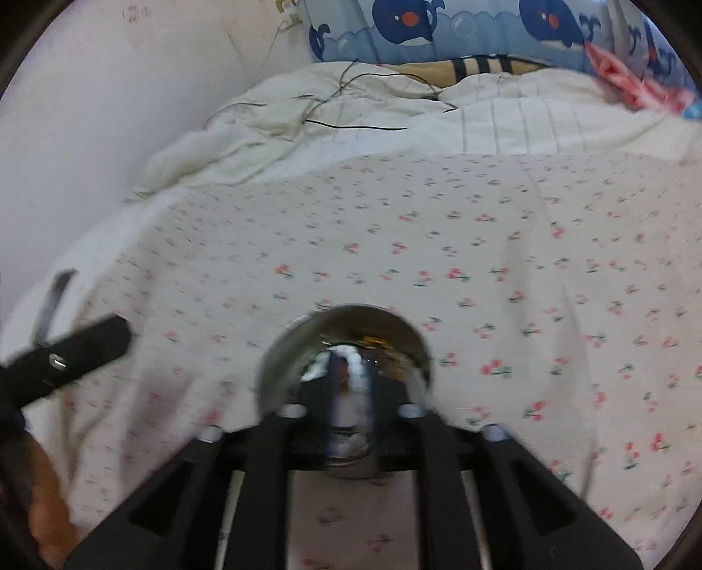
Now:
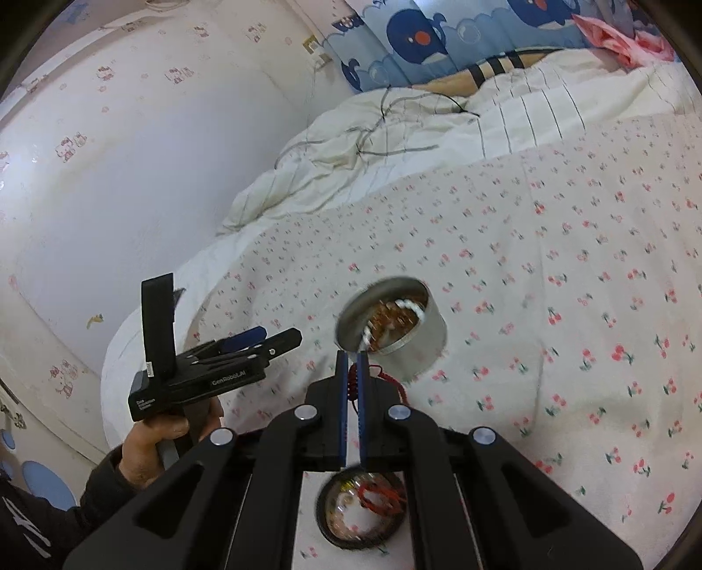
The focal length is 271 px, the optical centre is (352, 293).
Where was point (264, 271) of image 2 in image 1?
[167, 256]
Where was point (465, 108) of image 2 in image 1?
[439, 98]
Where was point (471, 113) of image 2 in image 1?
[447, 104]
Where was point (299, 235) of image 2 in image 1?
[215, 212]
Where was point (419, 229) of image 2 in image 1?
[383, 227]
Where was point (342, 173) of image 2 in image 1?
[279, 144]
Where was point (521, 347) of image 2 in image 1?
[558, 441]
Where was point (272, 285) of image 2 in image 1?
[174, 279]
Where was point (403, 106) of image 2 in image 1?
[366, 82]
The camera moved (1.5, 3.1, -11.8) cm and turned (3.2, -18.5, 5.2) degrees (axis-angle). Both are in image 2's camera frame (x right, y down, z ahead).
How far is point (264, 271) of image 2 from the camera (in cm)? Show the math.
Same point in image 1: (167, 256)
Lens distortion: too large to triangulate
Estimated depth ≈ 55.5 cm
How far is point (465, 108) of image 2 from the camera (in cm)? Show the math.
Same point in image 1: (439, 98)
Lens distortion: too large to triangulate
Estimated depth ≈ 59.3 cm
